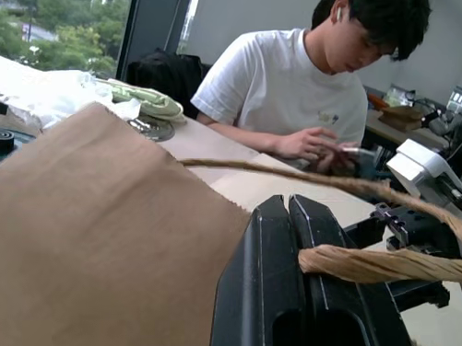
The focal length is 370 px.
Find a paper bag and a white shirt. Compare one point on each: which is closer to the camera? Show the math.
Paper bag: pixel (99, 247), depth: about 11.2 cm
White shirt: pixel (263, 86), depth: about 90.8 cm
Depths: 11.2 < 90.8
Closer: paper bag
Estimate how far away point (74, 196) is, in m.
0.129
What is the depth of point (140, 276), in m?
0.108
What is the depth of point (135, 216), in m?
0.125
